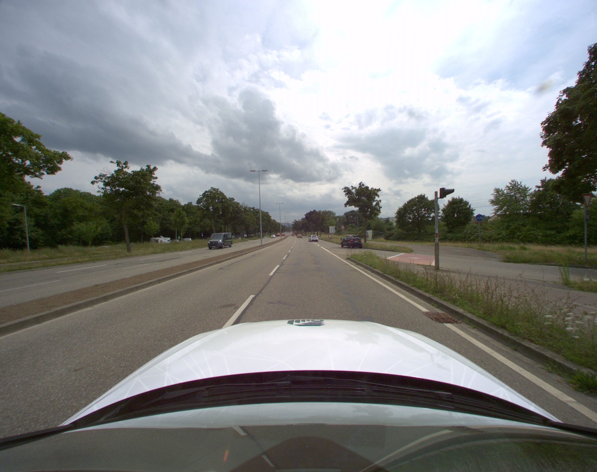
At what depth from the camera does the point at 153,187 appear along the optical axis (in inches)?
906

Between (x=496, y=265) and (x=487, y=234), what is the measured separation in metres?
40.5

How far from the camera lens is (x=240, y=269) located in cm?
1005

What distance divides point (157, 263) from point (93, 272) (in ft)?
10.2

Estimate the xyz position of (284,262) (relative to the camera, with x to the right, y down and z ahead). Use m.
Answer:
(-0.99, 1.54, 12.37)

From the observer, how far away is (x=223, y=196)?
156 feet

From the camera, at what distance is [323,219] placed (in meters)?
65.1

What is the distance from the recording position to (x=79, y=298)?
5156 mm

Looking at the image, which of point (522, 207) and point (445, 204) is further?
point (445, 204)

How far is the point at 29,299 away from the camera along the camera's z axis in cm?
588

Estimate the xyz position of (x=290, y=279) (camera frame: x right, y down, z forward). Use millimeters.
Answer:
(-404, 1521, 7634)

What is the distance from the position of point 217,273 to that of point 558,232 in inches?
2031

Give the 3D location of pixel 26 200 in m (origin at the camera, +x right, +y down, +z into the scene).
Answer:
(-40.81, -4.96, 32.99)

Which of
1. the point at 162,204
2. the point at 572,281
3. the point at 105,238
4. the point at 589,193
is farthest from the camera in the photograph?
the point at 162,204

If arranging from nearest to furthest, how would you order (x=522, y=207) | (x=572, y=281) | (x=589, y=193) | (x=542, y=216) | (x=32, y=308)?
(x=32, y=308), (x=572, y=281), (x=589, y=193), (x=542, y=216), (x=522, y=207)

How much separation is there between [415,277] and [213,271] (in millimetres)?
7950

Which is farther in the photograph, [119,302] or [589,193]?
[589,193]

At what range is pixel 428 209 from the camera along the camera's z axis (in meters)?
55.1

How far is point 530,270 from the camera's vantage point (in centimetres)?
948

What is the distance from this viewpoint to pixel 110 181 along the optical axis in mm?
21039

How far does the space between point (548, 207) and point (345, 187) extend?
35.5 metres

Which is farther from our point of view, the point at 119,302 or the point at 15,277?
the point at 15,277

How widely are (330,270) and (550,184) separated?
1496 cm
